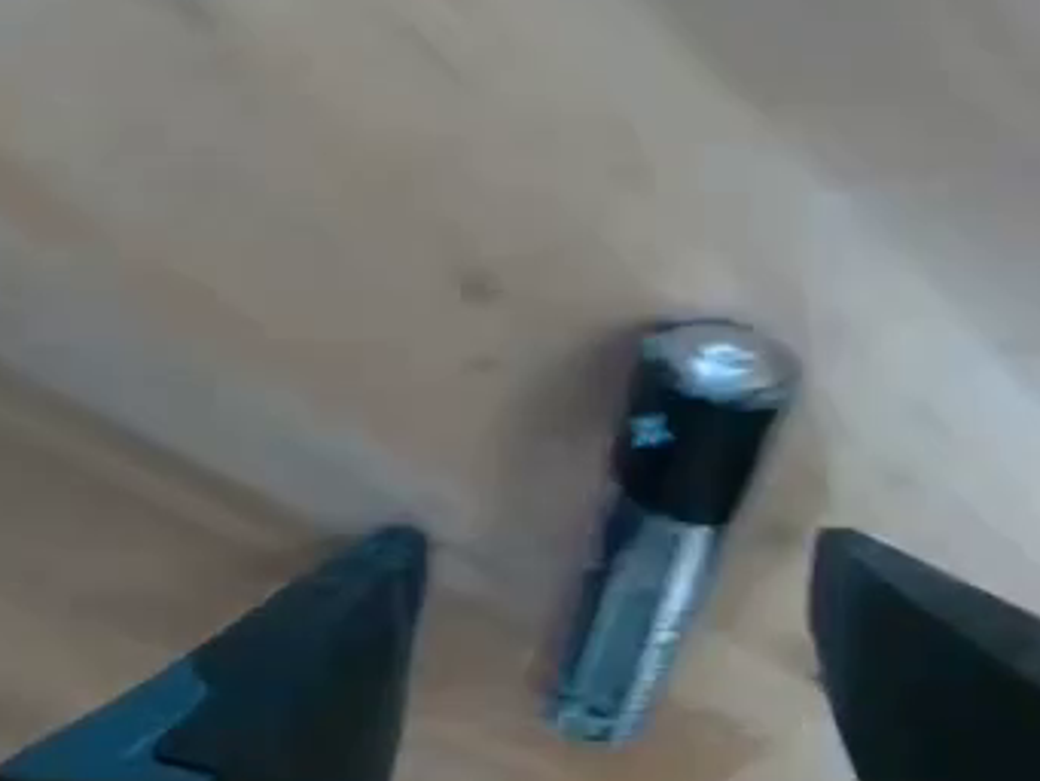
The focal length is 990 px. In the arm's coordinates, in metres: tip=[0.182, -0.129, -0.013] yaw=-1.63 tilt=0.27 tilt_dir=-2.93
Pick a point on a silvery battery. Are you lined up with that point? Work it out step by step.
Silvery battery: at (663, 529)
Spot straight below the gripper: (624, 566)
Gap right in the picture ~ 0.001 m
Gap up in the picture ~ 0.013 m
Picture right, in the arm's axes = (cos(yaw), sin(yaw)) = (cos(-1.63), sin(-1.63)) = (-0.059, -0.998)
Picture up, in the arm's axes = (-sin(yaw), cos(yaw)) = (0.998, -0.059)
Move = gap right * picture right + gap up * picture up = 0.001 * (-0.059, -0.998) + 0.013 * (0.998, -0.059) = (0.013, -0.002) m
New position = tip + move = (0.182, -0.129) + (0.013, -0.002) = (0.195, -0.131) m
Length of the move = sqrt(0.013**2 + (-0.002)**2) = 0.013 m
Lined up (within 0.02 m)? 0.013 < 0.02, so yes
